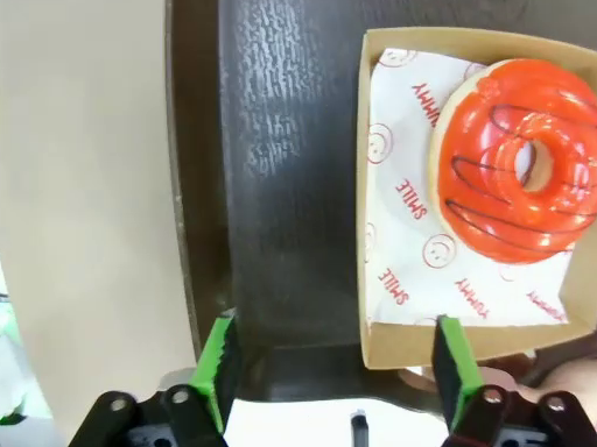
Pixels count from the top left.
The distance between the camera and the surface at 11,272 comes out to 42.2 cm.
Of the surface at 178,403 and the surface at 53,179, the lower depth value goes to the surface at 178,403.
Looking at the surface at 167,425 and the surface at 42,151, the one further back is the surface at 42,151.
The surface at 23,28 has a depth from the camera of 34.9 cm.
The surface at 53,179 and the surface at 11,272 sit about 13.7 cm from each other.
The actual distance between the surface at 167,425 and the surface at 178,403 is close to 0.7 cm.
